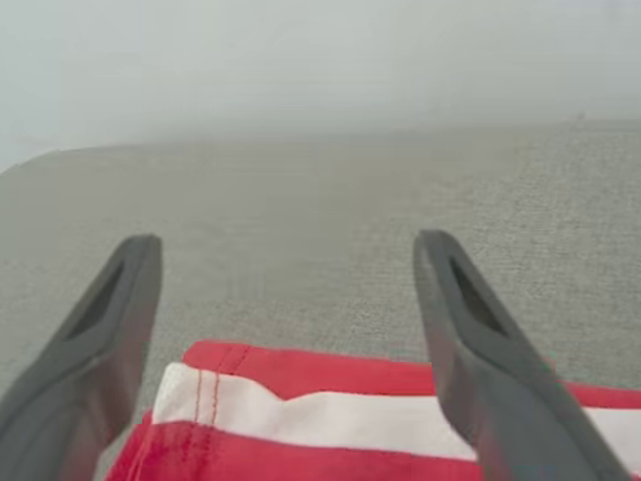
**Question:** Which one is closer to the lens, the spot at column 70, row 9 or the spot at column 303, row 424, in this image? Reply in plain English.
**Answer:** That's the spot at column 303, row 424.

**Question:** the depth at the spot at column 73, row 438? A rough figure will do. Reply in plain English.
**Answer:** Its depth is about 76 mm.

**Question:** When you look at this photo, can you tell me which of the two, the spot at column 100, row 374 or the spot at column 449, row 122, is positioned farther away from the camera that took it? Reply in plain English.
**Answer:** My answer is the spot at column 449, row 122.

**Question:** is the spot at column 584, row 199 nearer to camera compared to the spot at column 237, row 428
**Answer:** no

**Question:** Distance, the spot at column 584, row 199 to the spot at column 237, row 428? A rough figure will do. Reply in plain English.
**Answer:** Best guess: 210 mm.

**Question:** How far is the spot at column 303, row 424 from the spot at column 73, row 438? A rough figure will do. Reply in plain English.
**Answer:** My estimate is 130 mm.

